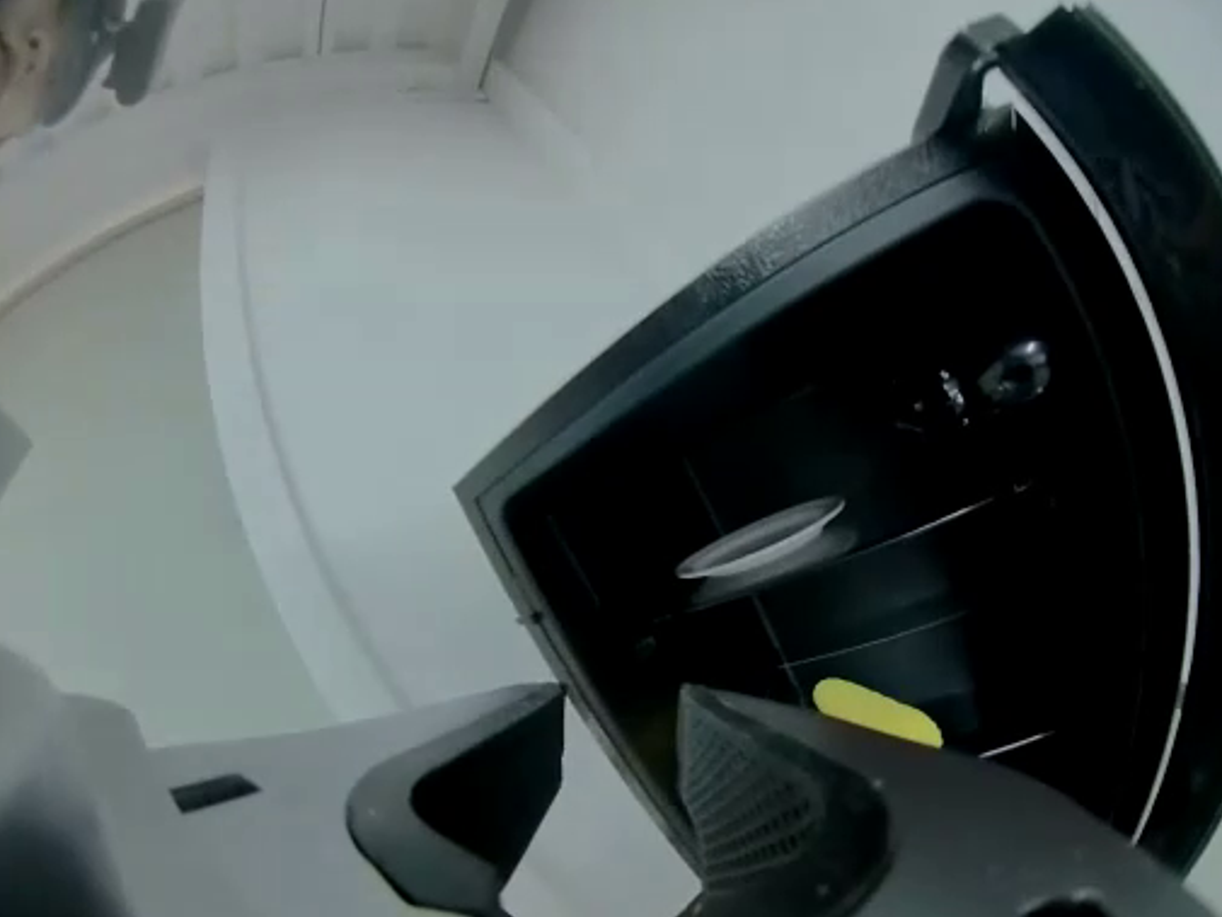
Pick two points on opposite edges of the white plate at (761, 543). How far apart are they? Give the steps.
True size: about 15.7 cm
Edges: (689, 579), (843, 502)
Size in the image = sqrt((843 - 689)^2 + (579 - 502)^2) = 172 px
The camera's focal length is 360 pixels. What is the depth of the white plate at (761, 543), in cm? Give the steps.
Depth = focal length * true size / size in the image = 360 * 15.7 / 172 = 32.9 cm
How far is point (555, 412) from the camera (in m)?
0.197
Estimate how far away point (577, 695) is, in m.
0.252
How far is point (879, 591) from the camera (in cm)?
40.5
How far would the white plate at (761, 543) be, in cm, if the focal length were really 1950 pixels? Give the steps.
Depth = focal length * true size / size in the image = 1950 * 15.7 / 172 = 178.0 cm
